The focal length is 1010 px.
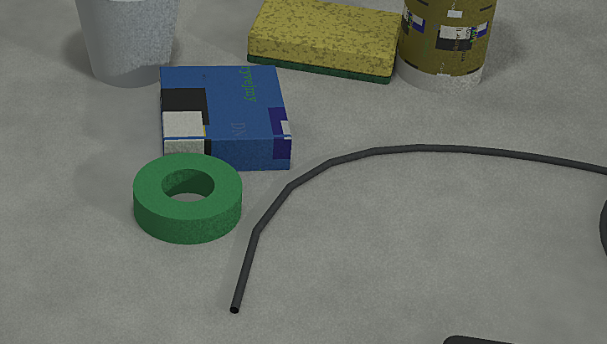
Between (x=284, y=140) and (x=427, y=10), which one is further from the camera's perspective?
(x=427, y=10)

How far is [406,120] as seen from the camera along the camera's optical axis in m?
0.71

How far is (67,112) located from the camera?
692mm

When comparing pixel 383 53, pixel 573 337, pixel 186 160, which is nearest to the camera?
pixel 573 337

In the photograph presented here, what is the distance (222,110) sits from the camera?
660 mm

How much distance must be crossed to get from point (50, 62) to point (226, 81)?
0.471 feet

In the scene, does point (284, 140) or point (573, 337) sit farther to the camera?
point (284, 140)

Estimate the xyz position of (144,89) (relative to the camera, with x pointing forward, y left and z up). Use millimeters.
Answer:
(722, 114, 59)

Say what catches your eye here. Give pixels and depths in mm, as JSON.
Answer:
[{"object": "sponge", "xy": [325, 38], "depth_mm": 749}, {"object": "cup", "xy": [127, 25], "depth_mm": 681}]

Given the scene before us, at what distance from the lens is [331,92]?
0.74 meters

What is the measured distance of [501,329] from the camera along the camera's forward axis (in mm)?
556

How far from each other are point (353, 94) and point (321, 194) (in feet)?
0.40

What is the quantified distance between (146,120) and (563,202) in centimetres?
28.4

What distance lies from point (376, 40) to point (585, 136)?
0.17m

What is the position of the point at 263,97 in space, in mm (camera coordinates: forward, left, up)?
(677, 27, 50)

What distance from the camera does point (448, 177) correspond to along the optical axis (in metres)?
0.67

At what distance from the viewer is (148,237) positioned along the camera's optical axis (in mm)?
596

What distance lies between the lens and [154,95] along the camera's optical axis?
71.6cm
